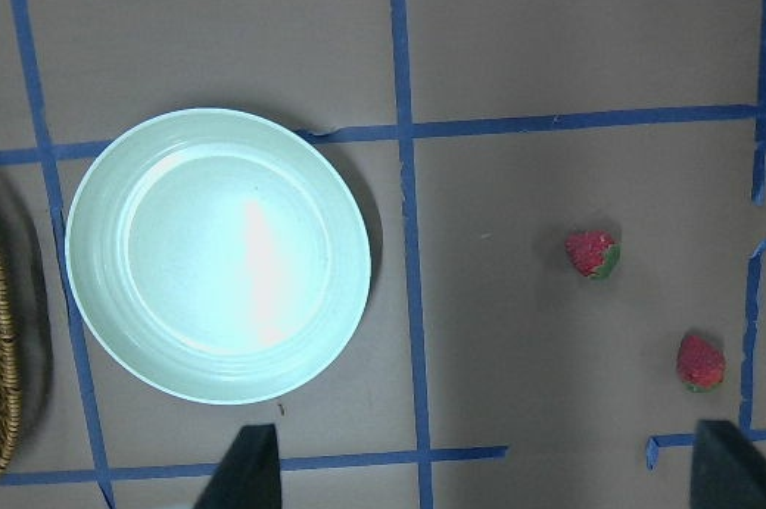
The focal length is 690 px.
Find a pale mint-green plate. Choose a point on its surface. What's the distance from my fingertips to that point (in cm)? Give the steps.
Where the fingertips would meet: pixel (484, 441), depth ≈ 15.9 cm
Pale mint-green plate: pixel (218, 253), depth ≈ 46.7 cm
Ahead = object depth − fingertip depth = 46.7 − 15.9 = 30.8 cm
Right of the fingertips ≈ -15.8 cm
Down from the fingertips ≈ -5.2 cm
Straight-line distance = √(ahead² + right² + down²) = √(30.8² + (-15.8)² + (-5.2)²) = 35.0 cm
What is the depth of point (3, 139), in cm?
45.2
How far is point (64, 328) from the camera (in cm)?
48.2
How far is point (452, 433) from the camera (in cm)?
50.6
